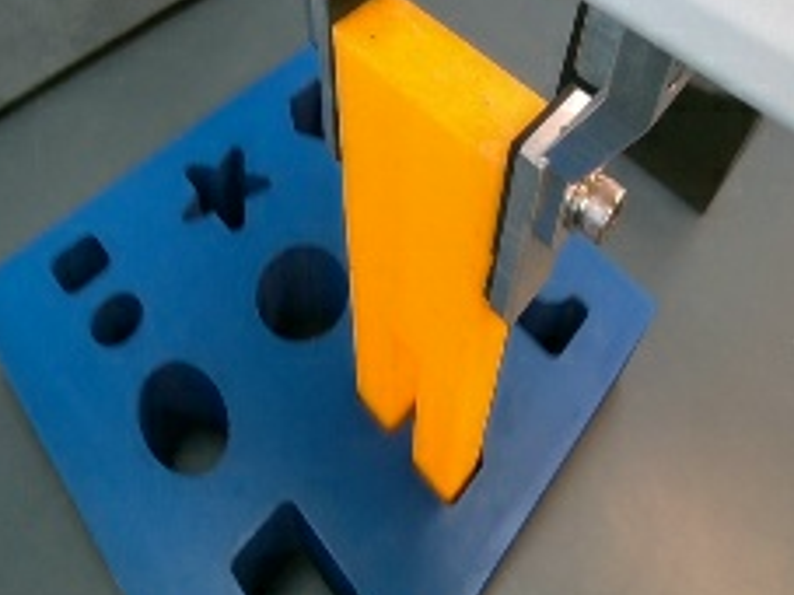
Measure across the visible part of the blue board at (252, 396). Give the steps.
Physical span ≈ 23.0 cm
Opposite edges: (32, 245), (494, 563)
Apparent span = √((494 - 32)² + (563 - 245)²) = 561 px
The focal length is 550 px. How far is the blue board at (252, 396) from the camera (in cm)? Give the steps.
Depth = focal length · physical span / apparent span = 550 · 23.0 / 561 = 22.5 cm
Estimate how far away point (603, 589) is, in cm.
24.1
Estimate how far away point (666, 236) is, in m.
0.340
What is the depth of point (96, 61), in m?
0.396
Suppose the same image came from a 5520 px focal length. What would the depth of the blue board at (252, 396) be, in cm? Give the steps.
Depth = focal length · physical span / apparent span = 5520 · 23.0 / 561 = 226.3 cm
